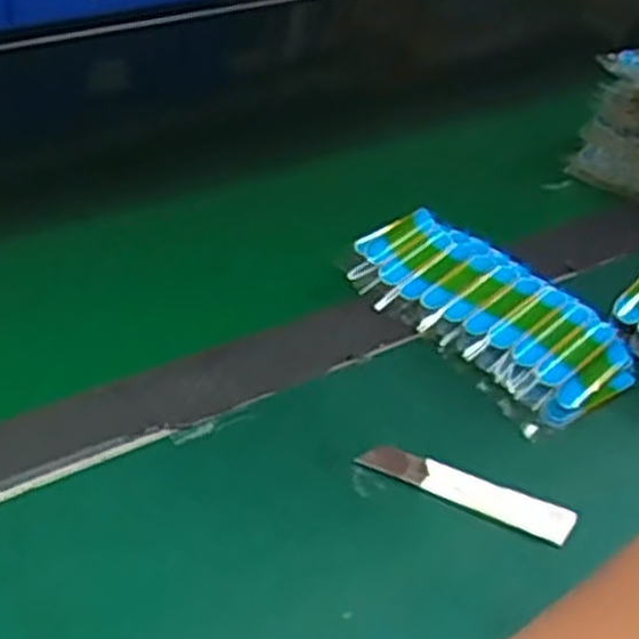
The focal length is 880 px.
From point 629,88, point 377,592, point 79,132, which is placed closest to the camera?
point 377,592

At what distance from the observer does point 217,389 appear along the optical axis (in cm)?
45.4

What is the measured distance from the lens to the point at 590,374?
518mm

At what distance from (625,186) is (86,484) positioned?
456mm

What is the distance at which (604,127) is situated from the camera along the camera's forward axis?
67.4 centimetres

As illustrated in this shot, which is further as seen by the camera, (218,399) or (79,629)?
(218,399)

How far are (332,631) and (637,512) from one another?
0.167 meters

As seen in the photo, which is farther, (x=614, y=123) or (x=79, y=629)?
(x=614, y=123)

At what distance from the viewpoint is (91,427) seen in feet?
1.382

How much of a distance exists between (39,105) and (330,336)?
1.474 feet

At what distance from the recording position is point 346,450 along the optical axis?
443 millimetres

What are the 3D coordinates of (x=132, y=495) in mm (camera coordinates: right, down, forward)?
(-85, 80, 394)

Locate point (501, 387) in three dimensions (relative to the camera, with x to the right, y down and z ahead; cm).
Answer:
(9.5, 3.6, 48.3)

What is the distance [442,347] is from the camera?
499mm

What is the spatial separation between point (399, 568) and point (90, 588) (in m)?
0.135

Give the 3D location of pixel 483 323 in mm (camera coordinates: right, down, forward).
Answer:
(89, 2, 497)

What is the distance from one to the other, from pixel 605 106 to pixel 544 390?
29.0cm

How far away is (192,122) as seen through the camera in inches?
37.14

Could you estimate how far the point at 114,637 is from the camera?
1.138ft

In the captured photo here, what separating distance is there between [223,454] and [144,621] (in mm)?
93

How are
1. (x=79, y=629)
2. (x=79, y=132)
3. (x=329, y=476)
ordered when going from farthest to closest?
1. (x=79, y=132)
2. (x=329, y=476)
3. (x=79, y=629)

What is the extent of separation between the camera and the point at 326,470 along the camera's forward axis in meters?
0.432

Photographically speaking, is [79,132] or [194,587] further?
[79,132]
